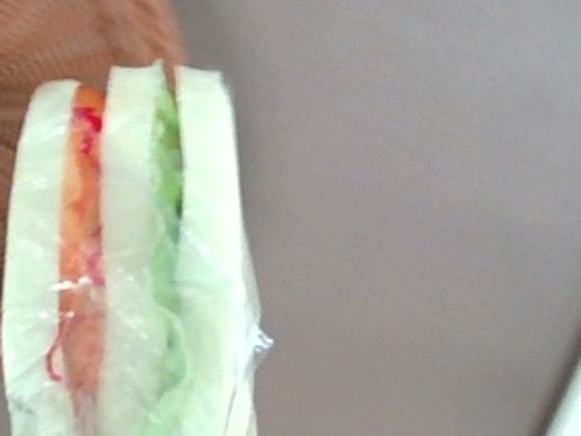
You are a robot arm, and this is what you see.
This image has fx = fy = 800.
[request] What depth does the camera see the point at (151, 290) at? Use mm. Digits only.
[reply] 135
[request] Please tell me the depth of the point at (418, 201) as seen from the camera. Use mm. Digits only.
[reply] 468
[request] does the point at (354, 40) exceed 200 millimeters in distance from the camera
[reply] Yes.
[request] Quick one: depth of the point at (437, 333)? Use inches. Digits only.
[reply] 19.1
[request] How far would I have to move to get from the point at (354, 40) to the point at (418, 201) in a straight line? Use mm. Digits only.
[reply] 98
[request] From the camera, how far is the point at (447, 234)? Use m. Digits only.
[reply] 0.472
